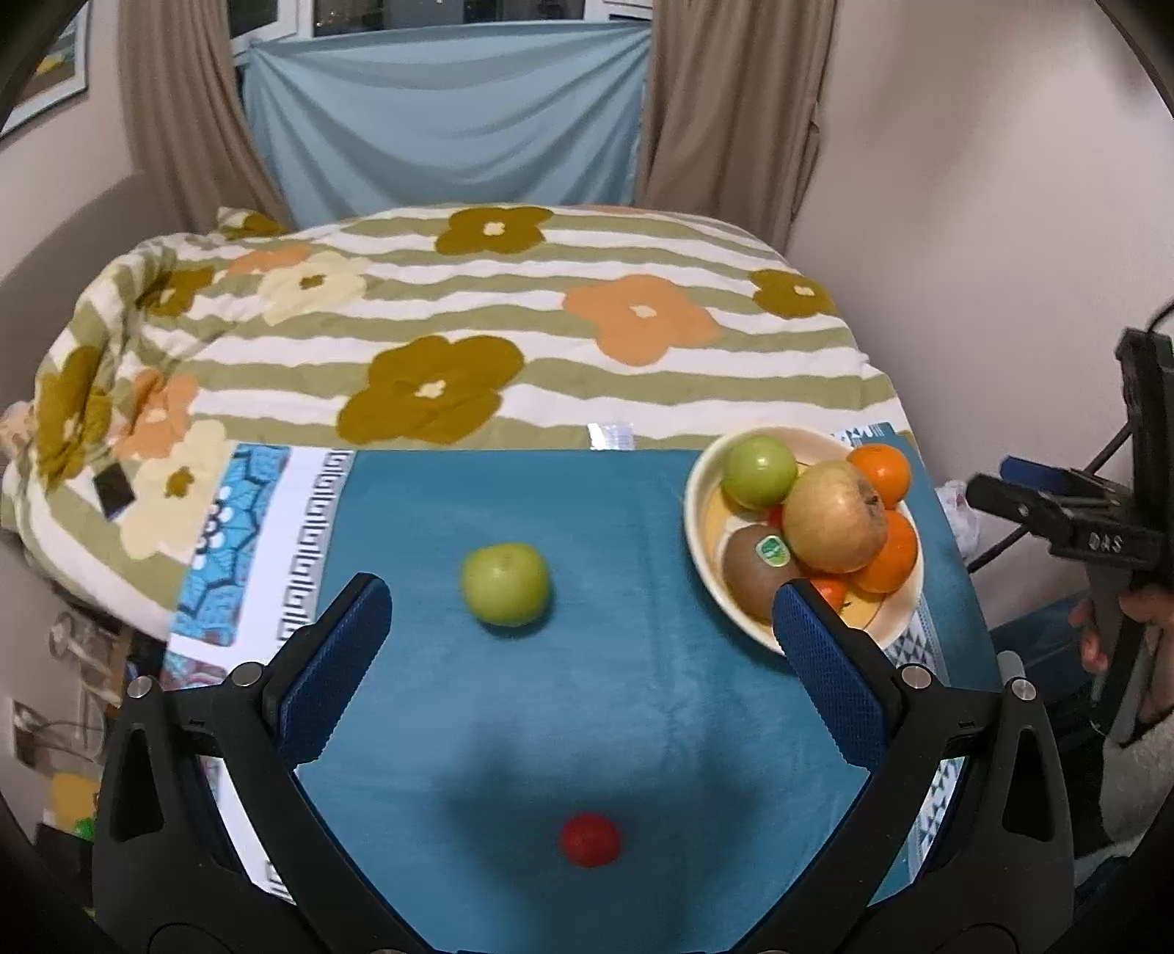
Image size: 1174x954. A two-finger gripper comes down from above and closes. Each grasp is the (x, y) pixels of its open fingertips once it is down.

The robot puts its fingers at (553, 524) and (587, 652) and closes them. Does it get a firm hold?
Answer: No

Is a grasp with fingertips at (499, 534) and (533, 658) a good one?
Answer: Yes

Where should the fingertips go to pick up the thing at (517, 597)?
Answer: [[448, 602], [566, 583]]

